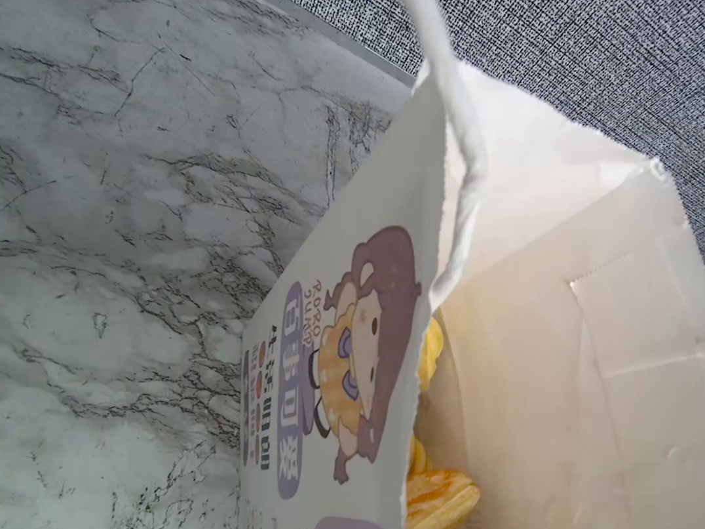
I want to know how far point (381,424) is from the camera.
A) 0.252 m B) 0.159 m C) 0.100 m D) 0.399 m
C)
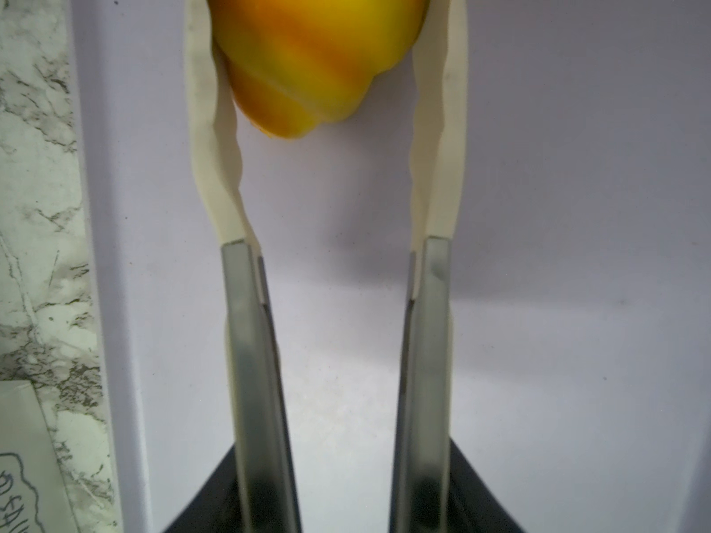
I want to know how far point (288,155) is from the camera.
A) 0.122 m B) 0.057 m
A)
